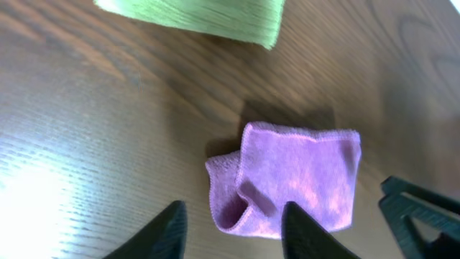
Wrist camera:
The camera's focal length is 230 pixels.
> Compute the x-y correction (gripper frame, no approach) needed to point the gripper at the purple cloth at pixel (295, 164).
The gripper should go 2.5 inches to the right and 2.4 inches down.
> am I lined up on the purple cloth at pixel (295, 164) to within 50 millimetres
No.
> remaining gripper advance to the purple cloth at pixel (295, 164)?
Close to 4.8 inches.
